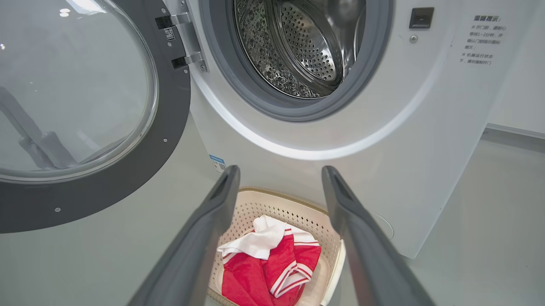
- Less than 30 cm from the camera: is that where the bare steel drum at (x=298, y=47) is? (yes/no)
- No
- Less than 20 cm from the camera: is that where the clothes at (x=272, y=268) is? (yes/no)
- No
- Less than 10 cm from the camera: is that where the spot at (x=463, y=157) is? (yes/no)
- No
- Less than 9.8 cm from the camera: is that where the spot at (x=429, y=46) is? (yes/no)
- No
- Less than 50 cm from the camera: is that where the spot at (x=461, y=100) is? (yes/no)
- Yes
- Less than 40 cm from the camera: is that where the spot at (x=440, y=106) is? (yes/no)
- Yes
